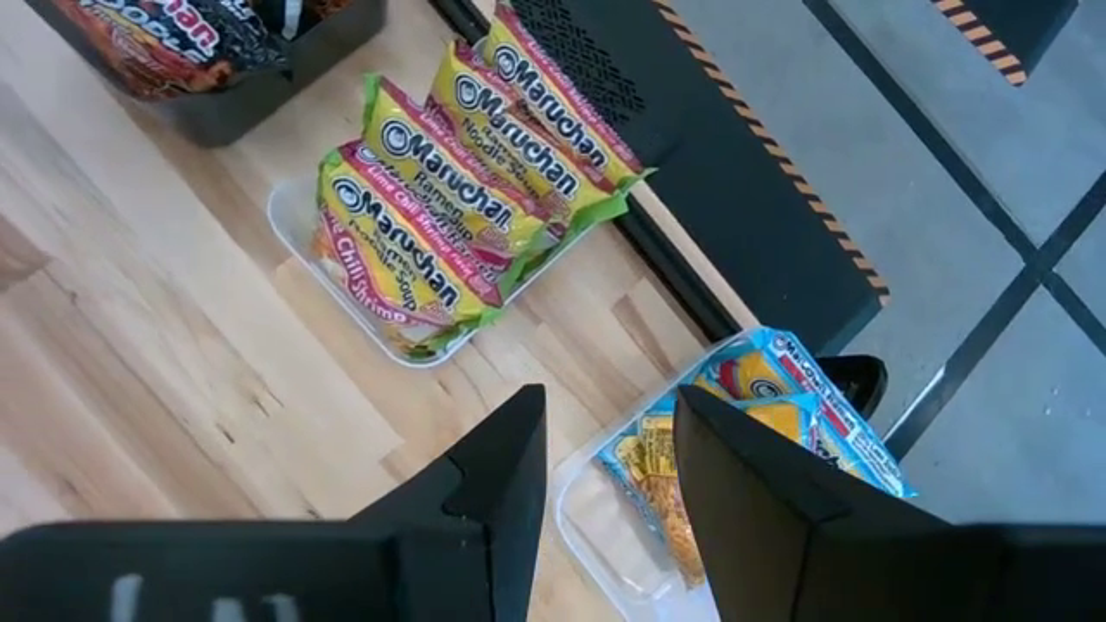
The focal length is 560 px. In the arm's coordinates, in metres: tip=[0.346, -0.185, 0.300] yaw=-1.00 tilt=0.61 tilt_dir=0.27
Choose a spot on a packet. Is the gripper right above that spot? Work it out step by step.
Packet: pixel (486, 213)
Spot straight below the gripper: (490, 433)
Offset right in the picture ~ -0.014 m
Offset up in the picture ~ 0.126 m
Picture right, in the arm's axes = (cos(yaw), sin(yaw)) = (cos(-1.00), sin(-1.00)) = (0.540, -0.841)
Picture up, in the arm's axes = (-sin(yaw), cos(yaw)) = (0.841, 0.540)
Move = offset right * picture right + offset up * picture up = -0.014 * (0.540, -0.841) + 0.126 * (0.841, 0.540) = (0.098, 0.080) m
Goal = tip + move = (0.346, -0.185) + (0.098, 0.080) = (0.444, -0.105) m
Distance to move = sqrt(0.098**2 + 0.080**2) = 0.127 m
Lined up (within 0.02 m)? 0.127 >= 0.02, so no
